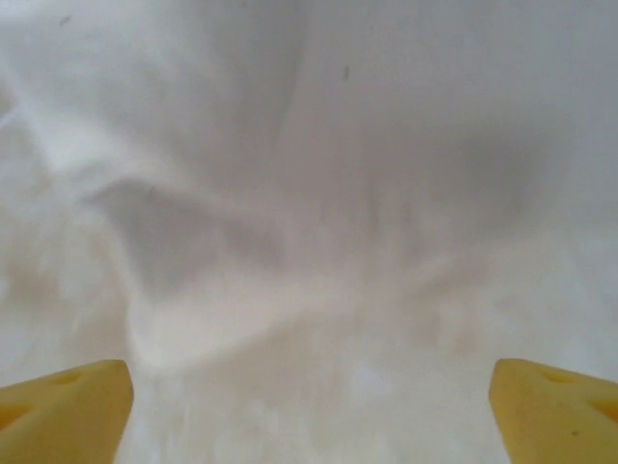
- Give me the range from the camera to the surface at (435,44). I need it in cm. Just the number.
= 15.5
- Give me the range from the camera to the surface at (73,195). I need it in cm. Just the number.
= 19.5
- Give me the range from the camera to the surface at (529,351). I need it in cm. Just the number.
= 14.5
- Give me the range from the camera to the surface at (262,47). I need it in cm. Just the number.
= 17.3
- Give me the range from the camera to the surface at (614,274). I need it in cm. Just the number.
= 13.9
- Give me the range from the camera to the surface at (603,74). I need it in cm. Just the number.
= 14.0
